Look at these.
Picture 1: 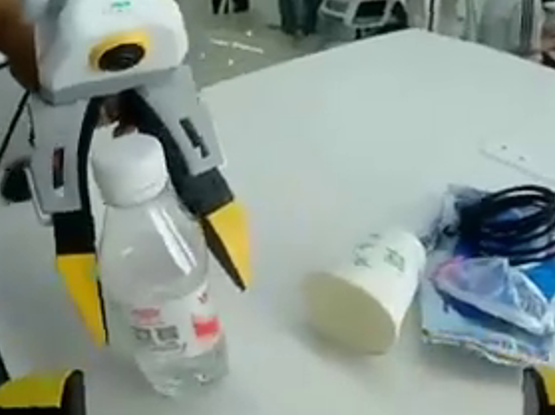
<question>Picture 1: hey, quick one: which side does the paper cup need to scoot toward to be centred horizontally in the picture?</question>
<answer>left</answer>
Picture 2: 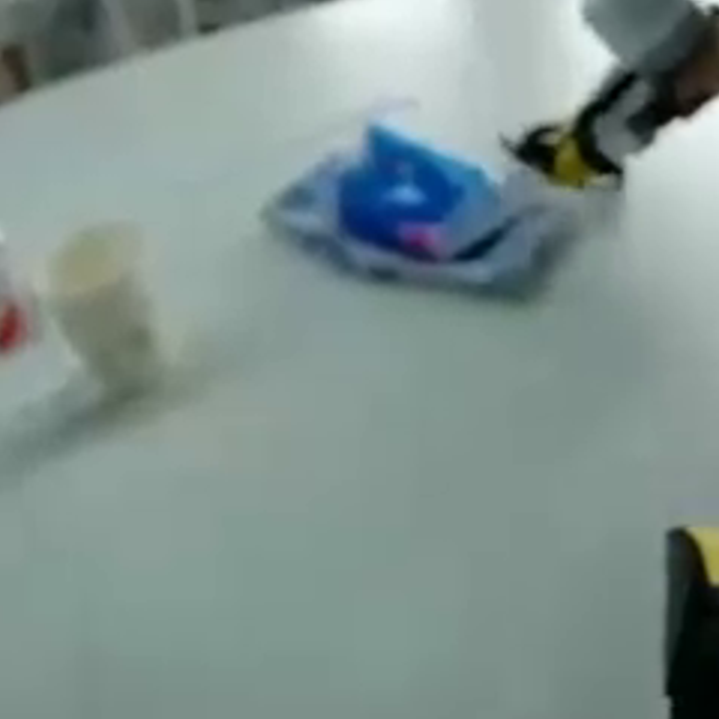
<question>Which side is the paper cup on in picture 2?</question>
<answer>left</answer>
